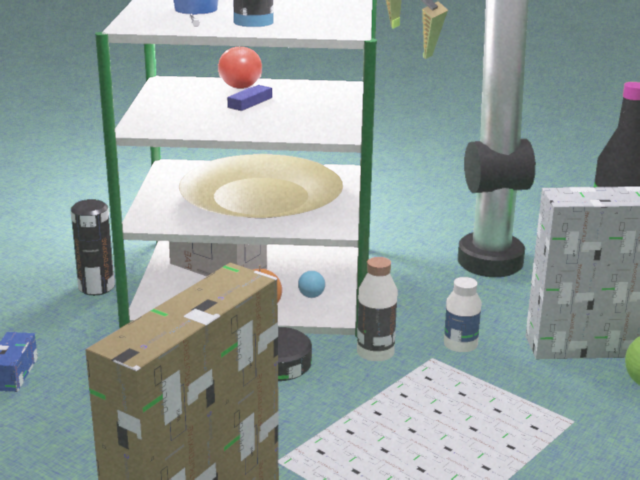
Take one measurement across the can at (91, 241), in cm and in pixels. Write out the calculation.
True size ≈ 14.1 cm
Edges: (88, 199), (96, 295)
Apparent size = sqrt((96 - 88)^2 + (295 - 199)^2) = 96 px
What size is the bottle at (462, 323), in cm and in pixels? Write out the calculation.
True size ≈ 10.0 cm
Edges: (460, 351), (466, 277)
Apparent size = sqrt((466 - 460)^2 + (351 - 277)^2) = 74 px
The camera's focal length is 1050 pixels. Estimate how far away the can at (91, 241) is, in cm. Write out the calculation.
Depth = focal length * true size / apparent size = 1050 * 14.1 / 96 = 154.2 cm
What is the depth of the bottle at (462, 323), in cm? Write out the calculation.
Depth = focal length * true size / apparent size = 1050 * 10.0 / 74 = 141.9 cm
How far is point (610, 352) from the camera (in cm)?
138.1
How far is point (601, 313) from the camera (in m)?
1.35
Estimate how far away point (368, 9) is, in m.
1.40
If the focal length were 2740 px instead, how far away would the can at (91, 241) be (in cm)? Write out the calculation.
Depth = focal length * true size / apparent size = 2740 * 14.1 / 96 = 402.4 cm
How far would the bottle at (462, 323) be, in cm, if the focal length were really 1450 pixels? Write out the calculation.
Depth = focal length * true size / apparent size = 1450 * 10.0 / 74 = 195.9 cm
